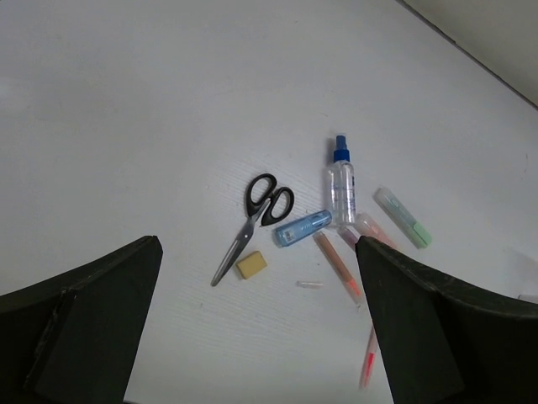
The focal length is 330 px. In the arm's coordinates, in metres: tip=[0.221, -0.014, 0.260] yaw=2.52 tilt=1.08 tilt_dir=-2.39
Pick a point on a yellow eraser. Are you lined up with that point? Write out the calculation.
Yellow eraser: at (253, 264)
Where the gripper would land if lowered vertically: (189, 253)
Error right in the image ≈ 0.075 m
Error up in the image ≈ -0.014 m
Image right, in the arm's axes = (cos(yaw), sin(yaw)) = (cos(2.52), sin(2.52)) = (-0.813, 0.582)
Image up, in the arm's axes = (-sin(yaw), cos(yaw)) = (-0.582, -0.813)
Move = error right × image right + error up × image up = 0.075 × (-0.813, 0.582) + (-0.014) × (-0.582, -0.813) = (-0.053, 0.055) m
New position = tip + move = (0.221, -0.014) + (-0.053, 0.055) = (0.168, 0.041) m
Distance to move = √((-0.053)² + 0.055²) = 0.076 m
Lined up (within 0.02 m)? 0.076 ≥ 0.02, so no
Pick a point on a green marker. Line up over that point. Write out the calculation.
Green marker: at (383, 197)
Where the gripper would land if lowered vertically: (189, 253)
Error right in the image ≈ 0.279 m
Error up in the image ≈ 0.082 m
Image right, in the arm's axes = (cos(yaw), sin(yaw)) = (cos(2.52), sin(2.52)) = (-0.813, 0.582)
Image up, in the arm's axes = (-sin(yaw), cos(yaw)) = (-0.582, -0.813)
Move = error right × image right + error up × image up = 0.279 × (-0.813, 0.582) + 0.082 × (-0.582, -0.813) = (-0.275, 0.096) m
New position = tip + move = (0.221, -0.014) + (-0.275, 0.096) = (-0.054, 0.082) m
Distance to move = √((-0.275)² + 0.096²) = 0.291 m
Lined up already (within 0.02 m)? 0.291 ≥ 0.02, so no
